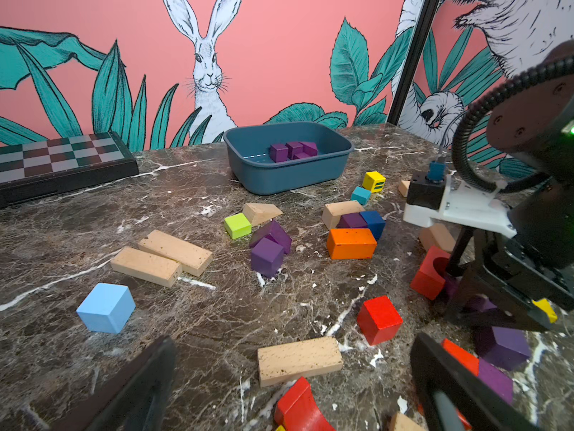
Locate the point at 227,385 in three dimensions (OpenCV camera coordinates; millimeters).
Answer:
(-50, 134, 209)

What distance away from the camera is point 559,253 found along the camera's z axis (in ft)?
0.592

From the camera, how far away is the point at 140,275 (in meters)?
0.273

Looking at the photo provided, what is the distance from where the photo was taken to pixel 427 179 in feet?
0.759

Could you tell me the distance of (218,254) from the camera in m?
0.317

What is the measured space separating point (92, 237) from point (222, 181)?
20.4 cm

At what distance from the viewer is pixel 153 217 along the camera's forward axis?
358 mm

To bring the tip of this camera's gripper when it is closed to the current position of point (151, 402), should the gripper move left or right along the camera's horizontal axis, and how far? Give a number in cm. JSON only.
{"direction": "left", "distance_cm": 4.8}

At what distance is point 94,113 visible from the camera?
18.70 inches

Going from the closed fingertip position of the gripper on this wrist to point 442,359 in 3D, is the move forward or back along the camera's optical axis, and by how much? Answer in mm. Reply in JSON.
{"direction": "back", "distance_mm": 19}

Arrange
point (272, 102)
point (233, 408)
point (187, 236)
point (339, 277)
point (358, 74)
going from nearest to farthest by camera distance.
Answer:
point (233, 408), point (339, 277), point (187, 236), point (272, 102), point (358, 74)

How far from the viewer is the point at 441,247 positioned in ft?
1.056

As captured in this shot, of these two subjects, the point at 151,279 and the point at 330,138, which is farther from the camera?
the point at 330,138

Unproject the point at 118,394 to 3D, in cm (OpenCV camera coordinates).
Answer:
(-4.6, 4.6, 6.8)

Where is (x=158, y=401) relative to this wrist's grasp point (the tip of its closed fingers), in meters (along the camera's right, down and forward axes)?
(-0.047, 0.013, -0.010)

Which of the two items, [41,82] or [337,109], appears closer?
[41,82]

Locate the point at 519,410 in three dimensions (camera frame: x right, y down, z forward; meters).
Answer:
(0.206, 0.161, 0.213)

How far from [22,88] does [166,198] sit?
0.310 metres

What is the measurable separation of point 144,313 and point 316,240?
8.74 inches

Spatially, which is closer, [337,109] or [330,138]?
[330,138]

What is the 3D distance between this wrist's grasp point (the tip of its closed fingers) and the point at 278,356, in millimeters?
138

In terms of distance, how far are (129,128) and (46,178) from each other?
0.197 m

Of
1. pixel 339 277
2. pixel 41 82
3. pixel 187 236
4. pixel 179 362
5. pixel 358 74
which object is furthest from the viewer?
pixel 358 74

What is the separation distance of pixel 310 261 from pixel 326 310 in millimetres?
69

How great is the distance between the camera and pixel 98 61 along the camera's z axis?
43.9 centimetres

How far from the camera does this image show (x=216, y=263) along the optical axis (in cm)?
30.6

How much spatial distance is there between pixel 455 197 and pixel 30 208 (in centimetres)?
53.3
